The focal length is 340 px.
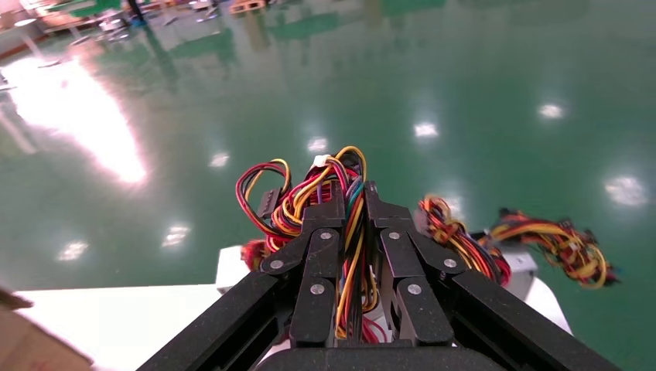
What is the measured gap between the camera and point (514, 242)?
1.287 ft

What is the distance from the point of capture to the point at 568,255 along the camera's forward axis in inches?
15.15

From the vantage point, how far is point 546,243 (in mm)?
396
